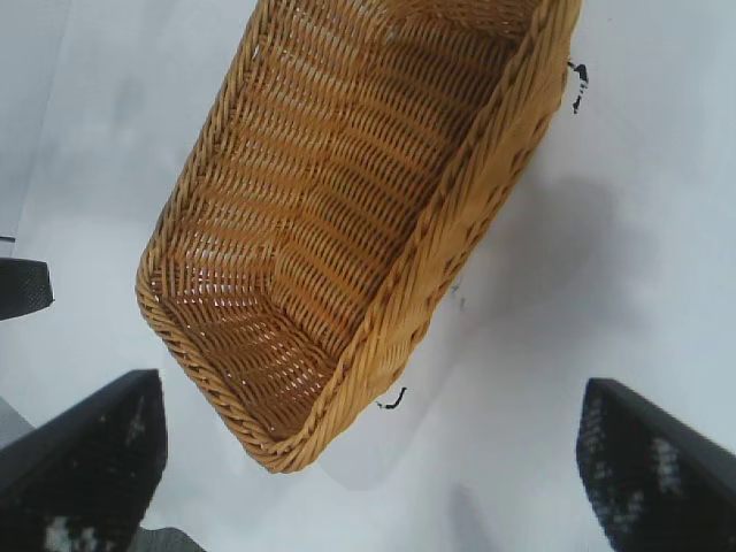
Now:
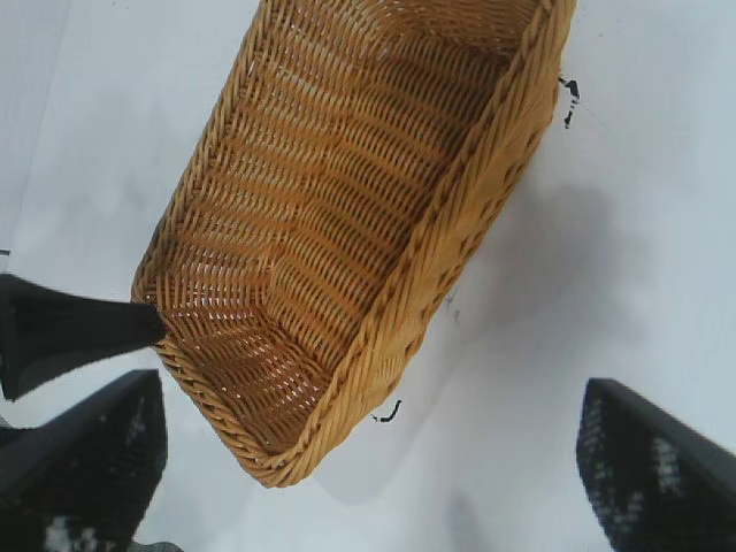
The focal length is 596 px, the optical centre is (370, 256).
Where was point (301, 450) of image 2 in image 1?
[307, 436]
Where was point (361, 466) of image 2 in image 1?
[366, 453]
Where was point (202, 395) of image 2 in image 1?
[207, 381]
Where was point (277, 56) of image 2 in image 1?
[282, 40]
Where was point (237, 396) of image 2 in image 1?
[242, 382]
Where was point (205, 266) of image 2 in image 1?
[209, 252]
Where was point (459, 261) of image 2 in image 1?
[465, 248]
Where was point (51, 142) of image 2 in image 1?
[55, 128]
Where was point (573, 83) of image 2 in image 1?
[582, 67]
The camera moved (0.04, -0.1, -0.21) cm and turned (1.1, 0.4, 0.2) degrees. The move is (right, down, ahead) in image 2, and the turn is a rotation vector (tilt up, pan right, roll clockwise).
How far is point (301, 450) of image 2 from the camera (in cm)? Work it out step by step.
Match in image 1: (307, 436)
Lens distortion: small
Without the rotation = (307, 436) rotated by (-1.1, -0.4, -0.2) degrees = (303, 449)
Disparity in x = 303 - 301 = 2 px, too small to triangulate
Depth by eye ≈ 28.7 cm
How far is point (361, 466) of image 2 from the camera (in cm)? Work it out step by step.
Match in image 1: (366, 453)
Lens distortion: small
Without the rotation = (366, 453) rotated by (-1.1, -0.4, -0.2) degrees = (363, 466)
Disparity in x = 363 - 361 = 2 px, too small to triangulate
Depth by eye ≈ 37.3 cm
